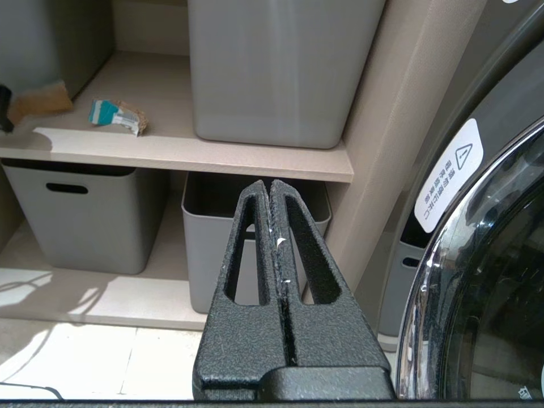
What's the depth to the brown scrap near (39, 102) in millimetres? 577 mm.
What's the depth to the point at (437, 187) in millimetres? 344 mm.
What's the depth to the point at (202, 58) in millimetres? 513 mm.
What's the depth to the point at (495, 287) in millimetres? 286 mm.
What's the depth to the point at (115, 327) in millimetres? 793 mm.
